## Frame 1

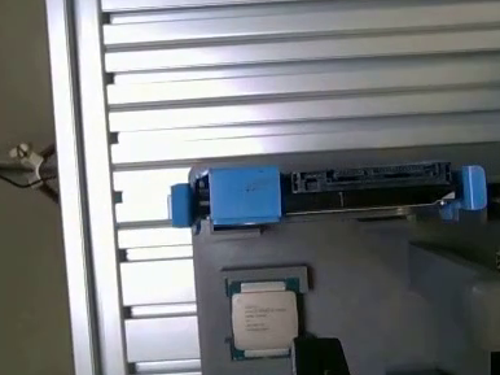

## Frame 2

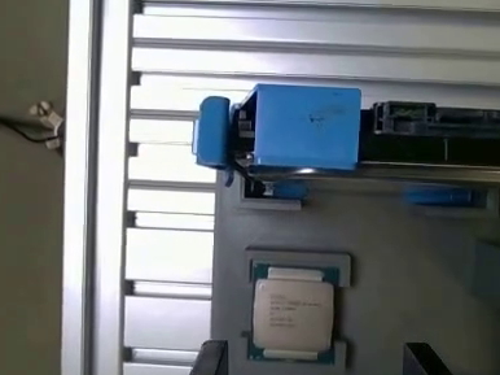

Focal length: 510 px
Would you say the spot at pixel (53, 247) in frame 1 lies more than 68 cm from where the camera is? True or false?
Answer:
True.
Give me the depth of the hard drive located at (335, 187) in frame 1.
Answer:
Somewhere near 18.7 cm.
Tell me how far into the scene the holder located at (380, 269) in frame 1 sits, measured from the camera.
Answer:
It's 33.0 cm away.
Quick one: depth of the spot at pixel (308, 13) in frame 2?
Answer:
Roughly 28.2 cm.
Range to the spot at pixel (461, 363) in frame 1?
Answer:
About 32.6 cm from the camera.
